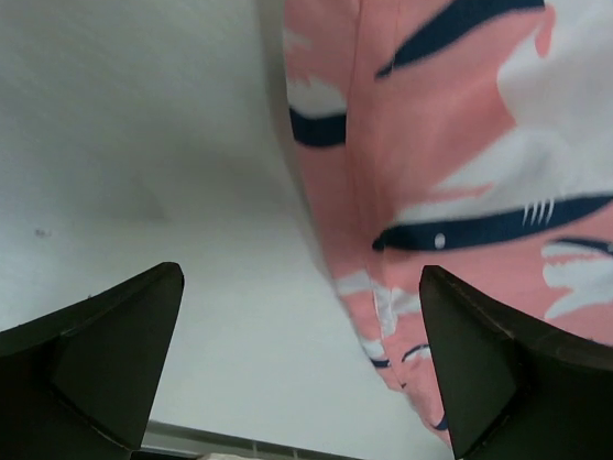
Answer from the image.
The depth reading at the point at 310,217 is 17.8 cm.
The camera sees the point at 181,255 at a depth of 18.4 cm.
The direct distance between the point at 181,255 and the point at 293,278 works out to 5.4 cm.
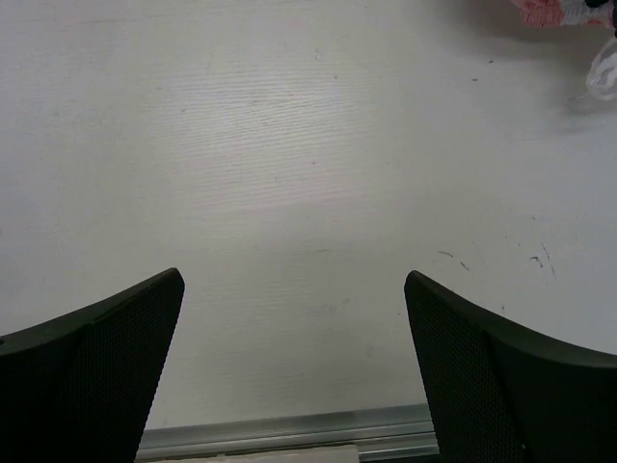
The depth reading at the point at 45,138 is 34.4 cm.
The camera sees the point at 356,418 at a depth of 36.0 cm.
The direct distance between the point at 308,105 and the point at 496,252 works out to 22.1 cm.
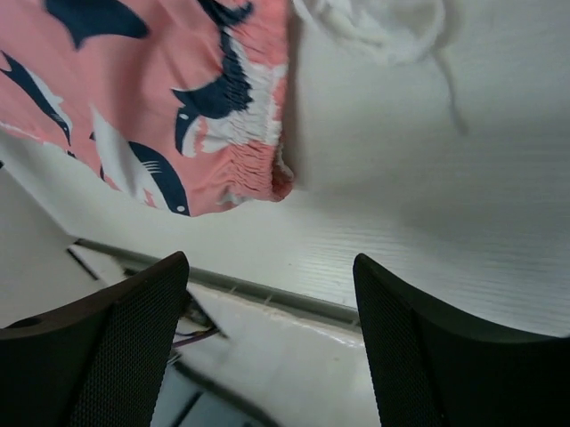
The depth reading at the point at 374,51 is 11.3 cm.
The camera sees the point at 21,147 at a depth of 43.2 cm.
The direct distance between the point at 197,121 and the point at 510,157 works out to 13.6 cm.
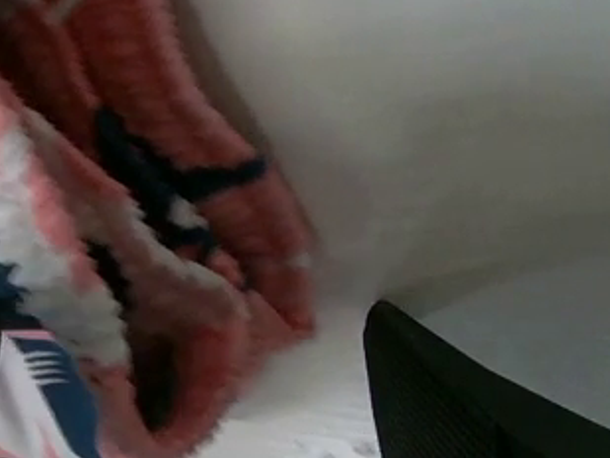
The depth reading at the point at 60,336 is 11.2 cm.
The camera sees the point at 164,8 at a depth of 12.2 cm.
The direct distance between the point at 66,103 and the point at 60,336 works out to 3.8 cm.
